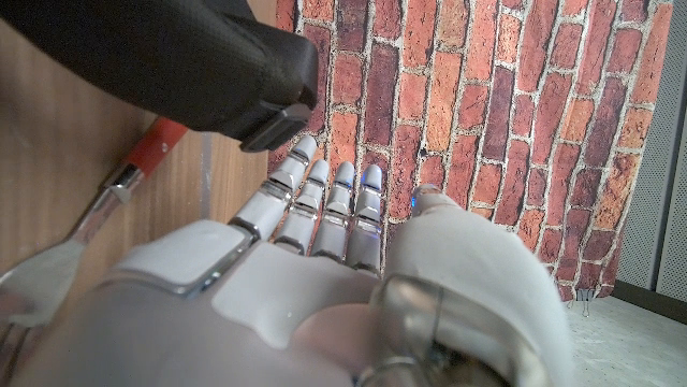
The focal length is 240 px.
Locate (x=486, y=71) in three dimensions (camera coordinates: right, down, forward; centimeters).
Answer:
(29.9, -26.0, 51.4)

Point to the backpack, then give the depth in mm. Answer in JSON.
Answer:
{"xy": [161, 54], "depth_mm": 67}

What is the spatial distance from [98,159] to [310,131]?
1.330 feet

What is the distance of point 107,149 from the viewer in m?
0.11

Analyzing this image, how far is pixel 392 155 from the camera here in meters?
0.52

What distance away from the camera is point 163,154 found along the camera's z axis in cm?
13.3

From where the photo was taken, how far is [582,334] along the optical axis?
78.4cm

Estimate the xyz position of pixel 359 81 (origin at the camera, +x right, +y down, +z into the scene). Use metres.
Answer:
(0.023, -0.228, 0.487)

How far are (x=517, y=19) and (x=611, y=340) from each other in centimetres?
94.4

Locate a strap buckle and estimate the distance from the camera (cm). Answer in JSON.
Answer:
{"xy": [273, 123], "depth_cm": 10.5}

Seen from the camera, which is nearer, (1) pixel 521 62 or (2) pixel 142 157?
(2) pixel 142 157

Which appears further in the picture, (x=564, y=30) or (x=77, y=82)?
(x=564, y=30)

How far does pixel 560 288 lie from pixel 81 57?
2.967 ft

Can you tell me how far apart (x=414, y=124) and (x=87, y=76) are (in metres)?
0.51

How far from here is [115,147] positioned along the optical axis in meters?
0.11

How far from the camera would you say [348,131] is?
50.1 cm

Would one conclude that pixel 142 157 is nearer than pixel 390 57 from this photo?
Yes

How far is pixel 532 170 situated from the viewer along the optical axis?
571 millimetres

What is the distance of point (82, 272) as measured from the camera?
102 millimetres
